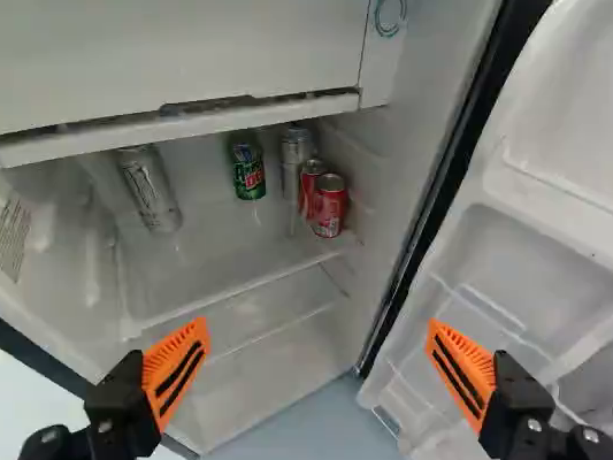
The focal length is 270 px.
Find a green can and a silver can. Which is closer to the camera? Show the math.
Green can: at (247, 170), depth ≈ 52.6 cm
Silver can: at (148, 189), depth ≈ 43.0 cm
Compare the depths: 43.0 < 52.6
Answer: silver can
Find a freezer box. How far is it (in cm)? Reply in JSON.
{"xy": [170, 46], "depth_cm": 19.9}
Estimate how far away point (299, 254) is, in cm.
71.3
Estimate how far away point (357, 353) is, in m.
0.689
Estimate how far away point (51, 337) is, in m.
0.223
